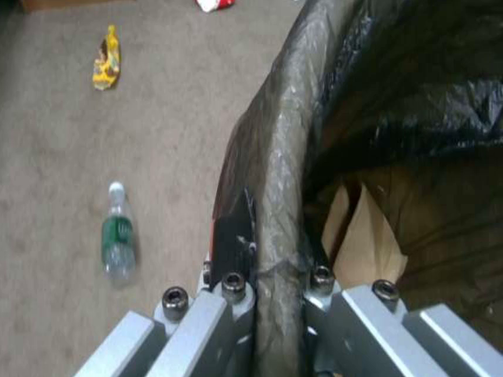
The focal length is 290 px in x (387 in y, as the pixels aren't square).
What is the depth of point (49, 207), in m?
0.612
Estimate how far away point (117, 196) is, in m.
0.596
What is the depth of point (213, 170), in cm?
66.9
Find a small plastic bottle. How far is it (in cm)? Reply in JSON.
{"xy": [117, 239], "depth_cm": 50.9}
